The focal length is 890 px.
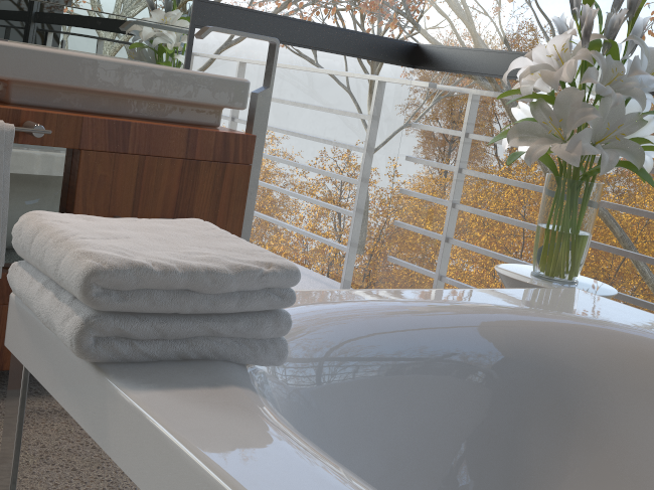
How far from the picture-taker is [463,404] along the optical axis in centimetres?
163

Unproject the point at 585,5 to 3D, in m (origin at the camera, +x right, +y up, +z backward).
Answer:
(0.59, 0.55, -2.08)

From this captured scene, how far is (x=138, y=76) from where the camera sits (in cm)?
228

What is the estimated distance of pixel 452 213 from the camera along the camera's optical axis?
26.7 ft

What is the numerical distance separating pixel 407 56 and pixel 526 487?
208 centimetres

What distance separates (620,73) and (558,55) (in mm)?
153

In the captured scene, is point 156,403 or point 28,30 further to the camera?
point 28,30

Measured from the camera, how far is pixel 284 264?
1.17 m

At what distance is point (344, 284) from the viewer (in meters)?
8.44

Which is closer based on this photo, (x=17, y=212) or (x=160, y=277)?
(x=160, y=277)

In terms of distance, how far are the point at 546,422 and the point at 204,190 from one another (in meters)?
1.14

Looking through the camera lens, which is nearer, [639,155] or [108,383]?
[108,383]

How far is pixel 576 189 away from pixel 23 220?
1.44 metres

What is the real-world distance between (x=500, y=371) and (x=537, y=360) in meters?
0.08

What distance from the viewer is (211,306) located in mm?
1107

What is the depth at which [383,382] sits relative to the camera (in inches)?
59.5

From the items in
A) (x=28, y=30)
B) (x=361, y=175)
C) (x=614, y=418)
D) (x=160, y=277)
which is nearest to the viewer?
(x=160, y=277)

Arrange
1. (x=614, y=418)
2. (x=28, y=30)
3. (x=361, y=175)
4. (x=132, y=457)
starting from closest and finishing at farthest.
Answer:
(x=132, y=457) < (x=614, y=418) < (x=28, y=30) < (x=361, y=175)

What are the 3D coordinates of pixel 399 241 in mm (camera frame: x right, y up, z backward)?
(4591, 200, -56940)

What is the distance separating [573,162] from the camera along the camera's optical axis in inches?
82.2

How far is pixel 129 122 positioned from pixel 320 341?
1053 mm

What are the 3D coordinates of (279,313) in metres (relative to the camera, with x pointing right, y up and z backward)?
(-0.06, -0.09, -1.18)

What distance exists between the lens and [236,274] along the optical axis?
1116 millimetres
